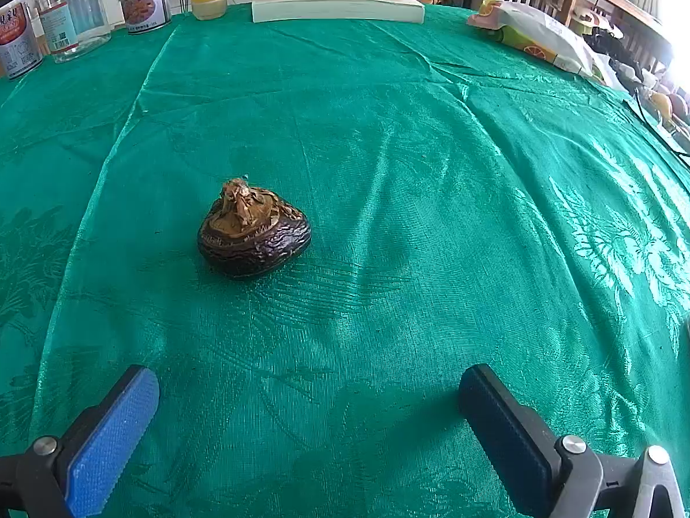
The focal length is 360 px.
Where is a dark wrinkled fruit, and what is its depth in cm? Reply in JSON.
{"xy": [248, 232], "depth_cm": 11.7}
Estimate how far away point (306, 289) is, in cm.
13.3
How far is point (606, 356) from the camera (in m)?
0.110
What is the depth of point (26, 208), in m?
0.165
